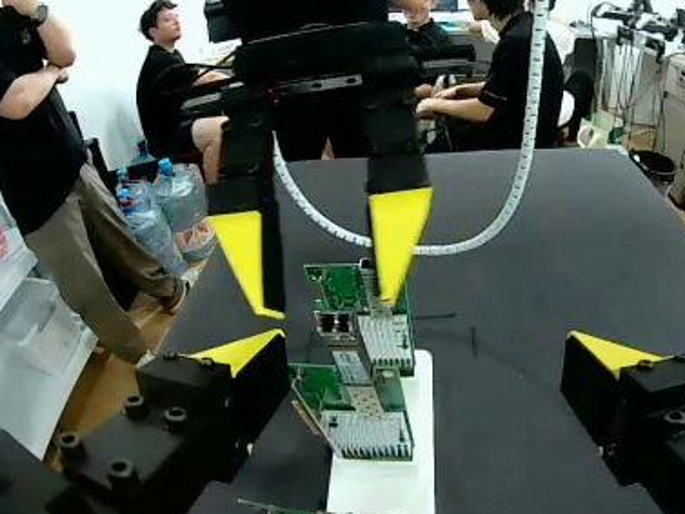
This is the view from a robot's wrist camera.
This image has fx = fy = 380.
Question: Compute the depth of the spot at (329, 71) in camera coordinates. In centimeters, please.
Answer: 14.6 centimeters

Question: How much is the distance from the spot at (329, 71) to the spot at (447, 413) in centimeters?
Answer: 27.9 centimeters

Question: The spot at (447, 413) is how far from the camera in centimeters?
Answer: 30.1 centimeters

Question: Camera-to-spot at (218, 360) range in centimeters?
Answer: 9.0 centimeters

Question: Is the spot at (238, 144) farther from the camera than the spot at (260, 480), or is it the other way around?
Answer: the spot at (260, 480)

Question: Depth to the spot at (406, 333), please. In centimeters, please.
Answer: 27.3 centimeters

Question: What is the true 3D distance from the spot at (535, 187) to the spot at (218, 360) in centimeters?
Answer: 54.9 centimeters

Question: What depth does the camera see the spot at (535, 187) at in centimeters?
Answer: 51.8 centimeters

